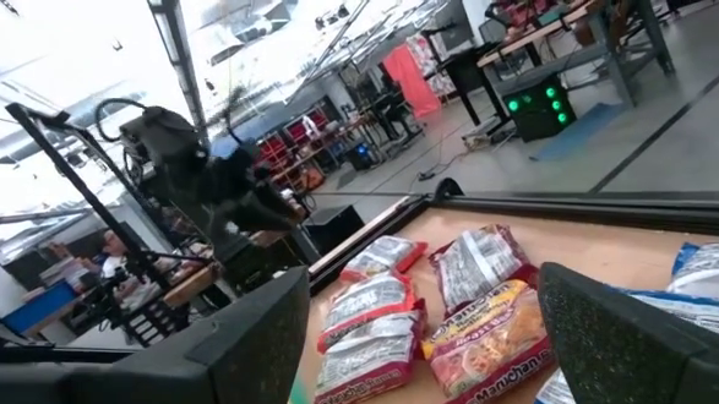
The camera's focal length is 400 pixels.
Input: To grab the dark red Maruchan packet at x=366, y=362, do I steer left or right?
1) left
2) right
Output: 1
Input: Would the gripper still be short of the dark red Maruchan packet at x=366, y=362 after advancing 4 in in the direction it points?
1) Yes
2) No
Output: 1
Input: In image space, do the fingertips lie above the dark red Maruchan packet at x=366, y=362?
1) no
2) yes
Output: 2
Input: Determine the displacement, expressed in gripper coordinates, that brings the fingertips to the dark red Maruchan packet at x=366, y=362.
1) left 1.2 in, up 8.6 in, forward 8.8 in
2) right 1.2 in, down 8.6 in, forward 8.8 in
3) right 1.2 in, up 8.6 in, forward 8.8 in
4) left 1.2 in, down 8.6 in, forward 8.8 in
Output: 4
